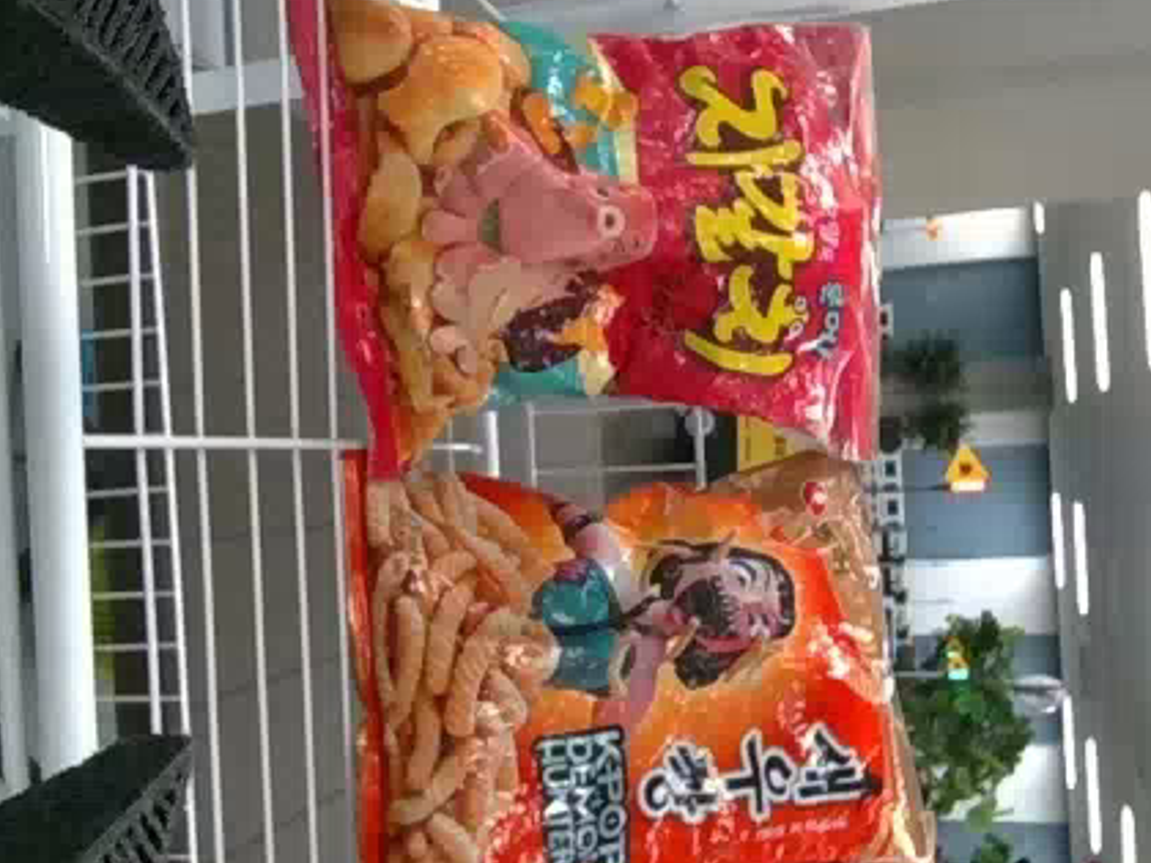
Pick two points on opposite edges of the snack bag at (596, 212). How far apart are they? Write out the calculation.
Real span ≈ 21.2 cm
Opposite edges: (334, 220), (879, 204)
Apparent span = √((879 − 334)² + (220 − 204)²) = 545 px
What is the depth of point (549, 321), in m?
0.384
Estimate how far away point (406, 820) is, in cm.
35.0
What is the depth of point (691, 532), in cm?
40.8
